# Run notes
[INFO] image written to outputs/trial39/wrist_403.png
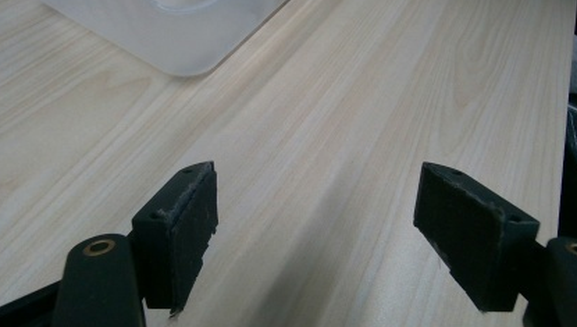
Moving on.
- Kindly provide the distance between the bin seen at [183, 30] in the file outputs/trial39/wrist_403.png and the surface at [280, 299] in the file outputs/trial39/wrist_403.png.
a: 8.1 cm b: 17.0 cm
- b
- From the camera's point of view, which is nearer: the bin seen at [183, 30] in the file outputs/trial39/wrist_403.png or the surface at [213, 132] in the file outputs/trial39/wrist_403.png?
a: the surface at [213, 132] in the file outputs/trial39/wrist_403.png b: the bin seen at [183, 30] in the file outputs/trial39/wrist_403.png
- a
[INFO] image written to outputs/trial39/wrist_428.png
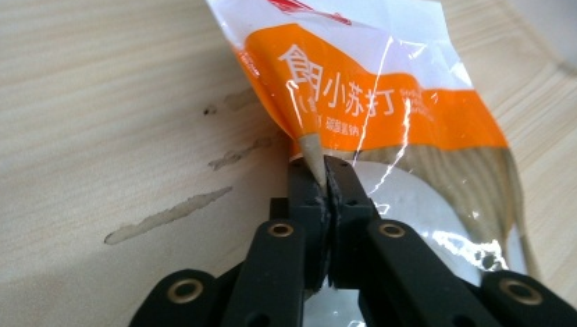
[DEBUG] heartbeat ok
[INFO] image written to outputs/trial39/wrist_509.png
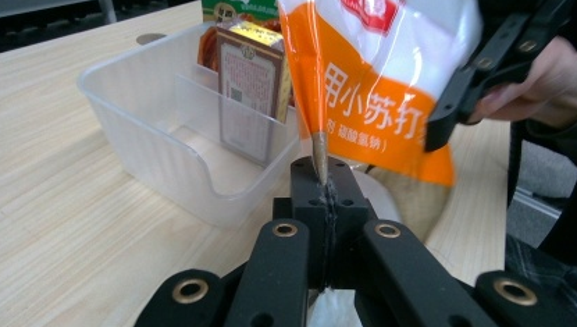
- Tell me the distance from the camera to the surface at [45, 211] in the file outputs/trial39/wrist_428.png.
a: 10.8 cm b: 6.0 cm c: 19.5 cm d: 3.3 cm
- a
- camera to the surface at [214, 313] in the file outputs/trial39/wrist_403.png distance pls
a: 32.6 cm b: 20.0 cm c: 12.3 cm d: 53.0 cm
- c
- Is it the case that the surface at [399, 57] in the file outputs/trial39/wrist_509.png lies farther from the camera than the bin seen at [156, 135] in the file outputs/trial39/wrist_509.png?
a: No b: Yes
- a
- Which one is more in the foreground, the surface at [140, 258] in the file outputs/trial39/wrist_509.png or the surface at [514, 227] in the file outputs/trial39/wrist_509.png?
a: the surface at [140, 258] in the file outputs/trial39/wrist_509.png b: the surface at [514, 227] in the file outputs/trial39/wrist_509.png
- a
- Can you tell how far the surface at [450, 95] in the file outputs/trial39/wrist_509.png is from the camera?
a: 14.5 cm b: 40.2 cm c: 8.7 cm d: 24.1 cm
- a
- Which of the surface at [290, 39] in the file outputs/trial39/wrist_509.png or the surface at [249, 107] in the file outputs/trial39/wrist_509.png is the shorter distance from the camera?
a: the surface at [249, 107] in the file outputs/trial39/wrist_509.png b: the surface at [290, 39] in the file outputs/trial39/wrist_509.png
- b
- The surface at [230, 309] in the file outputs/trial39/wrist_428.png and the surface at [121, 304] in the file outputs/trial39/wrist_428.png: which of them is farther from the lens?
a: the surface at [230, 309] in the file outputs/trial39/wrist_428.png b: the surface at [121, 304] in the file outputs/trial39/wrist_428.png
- b
